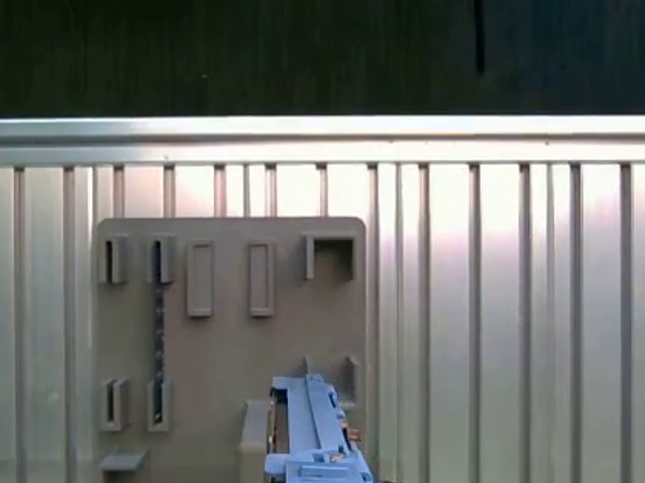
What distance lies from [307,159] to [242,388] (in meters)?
0.184

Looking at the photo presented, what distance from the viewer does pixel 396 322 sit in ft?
1.575

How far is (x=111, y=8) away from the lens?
1.274 metres

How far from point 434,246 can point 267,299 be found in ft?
0.451

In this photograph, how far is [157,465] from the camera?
451 millimetres

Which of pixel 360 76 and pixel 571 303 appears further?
pixel 360 76

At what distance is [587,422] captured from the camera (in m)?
0.486

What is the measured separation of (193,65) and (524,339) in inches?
39.73

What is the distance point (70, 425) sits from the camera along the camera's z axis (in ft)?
1.496

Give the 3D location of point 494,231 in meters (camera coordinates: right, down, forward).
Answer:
(0.134, -0.007, 0.487)

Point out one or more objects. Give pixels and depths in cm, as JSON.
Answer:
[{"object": "grey fixture plate", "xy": [233, 340], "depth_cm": 45.7}, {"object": "slatted desk", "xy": [554, 357], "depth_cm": 48.6}, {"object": "disk", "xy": [316, 425], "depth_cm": 18.2}]

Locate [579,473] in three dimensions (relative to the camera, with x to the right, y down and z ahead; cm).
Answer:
(20.2, 18.3, 48.4)

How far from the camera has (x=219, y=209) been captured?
1.548 feet

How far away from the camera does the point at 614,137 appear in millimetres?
497

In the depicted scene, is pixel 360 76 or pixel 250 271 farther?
pixel 360 76

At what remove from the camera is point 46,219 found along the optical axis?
1.513ft

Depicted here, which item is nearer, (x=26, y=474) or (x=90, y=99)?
(x=26, y=474)

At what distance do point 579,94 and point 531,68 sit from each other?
0.378 feet
